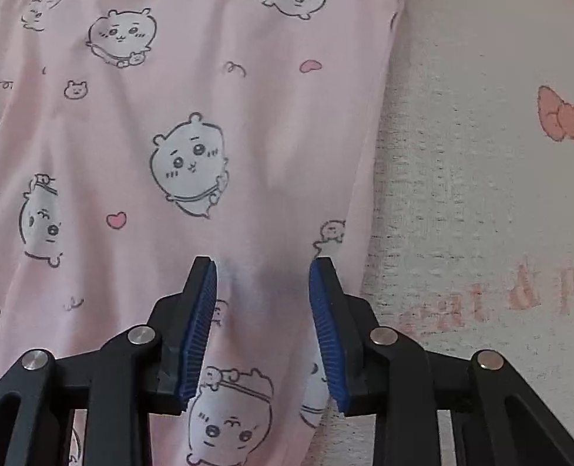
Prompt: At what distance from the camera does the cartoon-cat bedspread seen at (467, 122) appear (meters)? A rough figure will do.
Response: It's roughly 0.18 m from the lens.

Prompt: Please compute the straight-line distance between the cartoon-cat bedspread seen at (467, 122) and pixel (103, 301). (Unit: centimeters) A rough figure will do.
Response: Straight line: 22 cm.

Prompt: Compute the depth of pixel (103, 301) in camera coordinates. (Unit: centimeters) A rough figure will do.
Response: Estimated at 16 cm.

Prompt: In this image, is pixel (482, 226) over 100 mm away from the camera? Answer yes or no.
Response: Yes

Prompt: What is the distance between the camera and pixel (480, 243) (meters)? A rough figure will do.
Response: 0.17 m.

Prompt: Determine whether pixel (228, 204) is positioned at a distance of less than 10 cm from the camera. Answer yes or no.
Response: No

